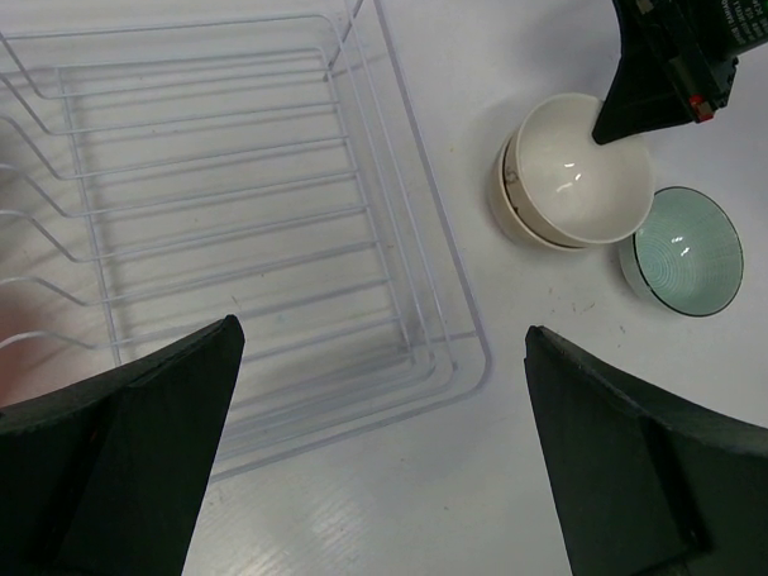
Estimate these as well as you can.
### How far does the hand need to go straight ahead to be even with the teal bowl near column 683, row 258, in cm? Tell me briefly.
Roughly 22.0 centimeters ahead of the tips.

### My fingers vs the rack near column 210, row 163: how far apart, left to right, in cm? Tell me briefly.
It comes to 14.5 centimeters to the left.

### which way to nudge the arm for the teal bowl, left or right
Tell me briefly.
Right, that's it.

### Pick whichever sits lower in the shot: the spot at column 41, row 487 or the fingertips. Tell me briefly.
The spot at column 41, row 487 is lower in the shot.

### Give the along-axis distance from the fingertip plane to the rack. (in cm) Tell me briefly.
About 22.6 centimeters, forward only.

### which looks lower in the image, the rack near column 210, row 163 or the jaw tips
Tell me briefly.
The jaw tips are lower in the image.

